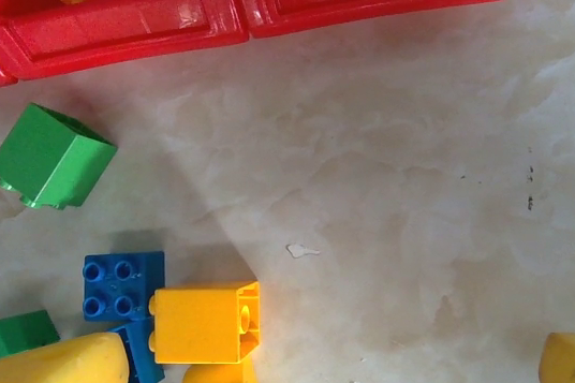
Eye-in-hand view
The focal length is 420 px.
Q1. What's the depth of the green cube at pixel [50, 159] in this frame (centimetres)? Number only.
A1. 19.7

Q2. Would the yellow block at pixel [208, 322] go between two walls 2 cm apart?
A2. no

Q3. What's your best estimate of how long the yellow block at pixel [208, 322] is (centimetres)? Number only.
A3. 4.9

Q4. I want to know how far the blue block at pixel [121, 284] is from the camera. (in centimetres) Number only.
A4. 20.1

